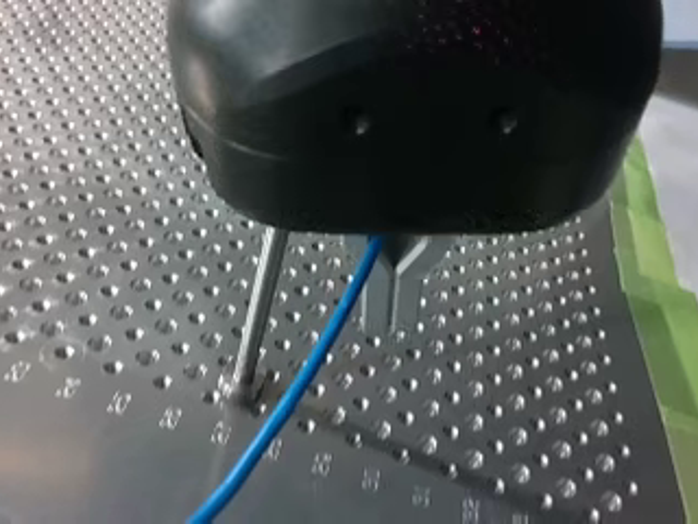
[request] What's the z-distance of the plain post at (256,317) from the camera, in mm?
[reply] Looks like 242 millimeters.
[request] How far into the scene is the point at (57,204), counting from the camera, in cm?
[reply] Its depth is about 33.5 centimeters.
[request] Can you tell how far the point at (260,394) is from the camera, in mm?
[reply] Its depth is about 268 millimeters.
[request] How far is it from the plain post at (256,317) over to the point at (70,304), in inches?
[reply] About 3.6 inches, straight-line.
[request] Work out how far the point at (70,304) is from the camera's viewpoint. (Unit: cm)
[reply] Depth: 28.0 centimeters.
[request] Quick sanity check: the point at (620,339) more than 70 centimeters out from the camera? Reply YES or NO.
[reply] NO
